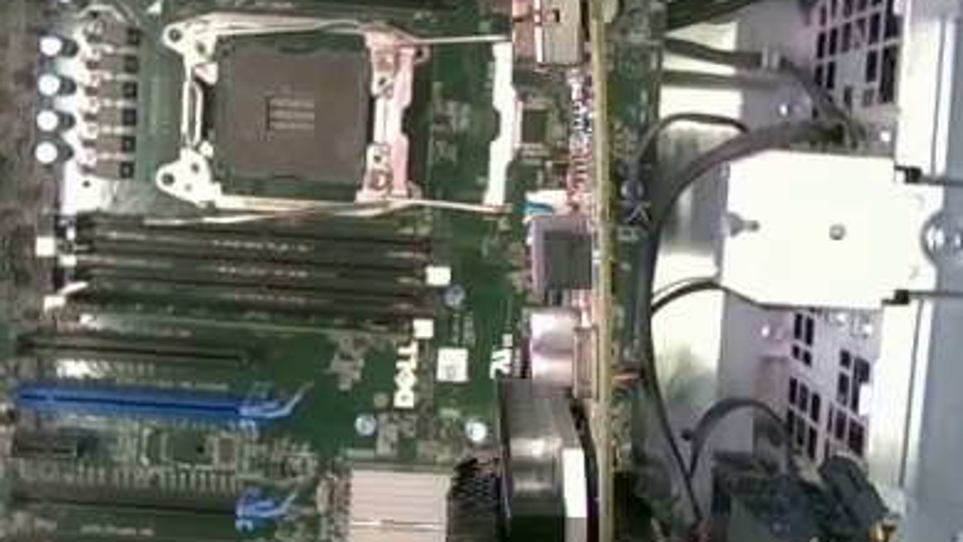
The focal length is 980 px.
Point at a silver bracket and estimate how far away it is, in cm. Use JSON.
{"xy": [828, 231], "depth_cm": 30.8}
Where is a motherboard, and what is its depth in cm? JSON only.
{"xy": [246, 201], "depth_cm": 38.0}
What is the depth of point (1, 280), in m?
0.38
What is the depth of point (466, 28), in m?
0.38
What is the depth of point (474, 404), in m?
0.39
